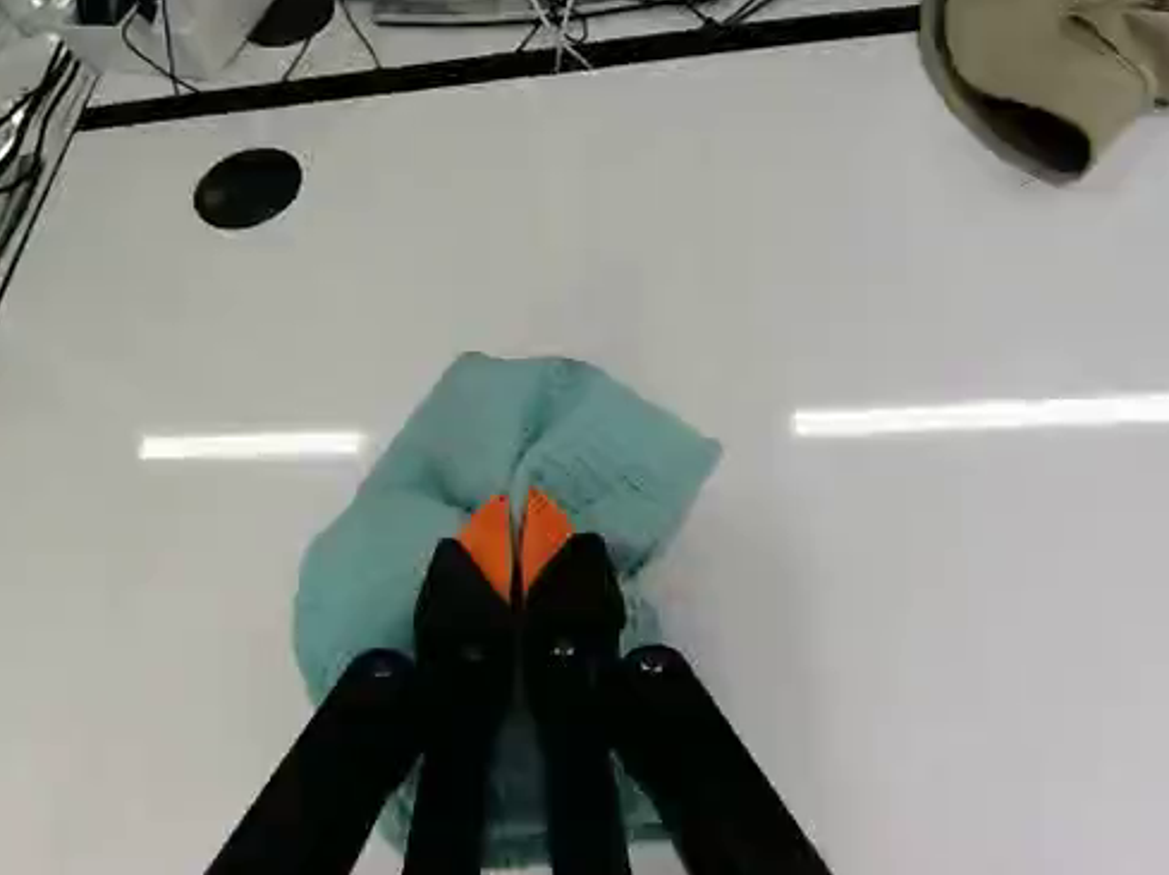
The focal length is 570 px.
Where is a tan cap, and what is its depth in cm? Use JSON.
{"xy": [1103, 32], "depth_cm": 37.7}
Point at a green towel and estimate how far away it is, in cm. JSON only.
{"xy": [419, 505], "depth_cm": 18.2}
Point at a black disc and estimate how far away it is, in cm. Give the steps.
Pixel: (247, 190)
Opposite edges: (197, 213), (299, 162)
Apparent size = sqrt((299 - 197)^2 + (213 - 162)^2) = 114 px
Real size ≈ 8.8 cm
Depth = focal length * real size / apparent size = 570 * 8.8 / 114 = 44.0 cm
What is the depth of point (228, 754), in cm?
27.2
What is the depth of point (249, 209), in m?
0.434
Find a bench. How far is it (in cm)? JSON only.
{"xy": [847, 663], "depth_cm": 26.2}
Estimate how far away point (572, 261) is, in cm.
38.0
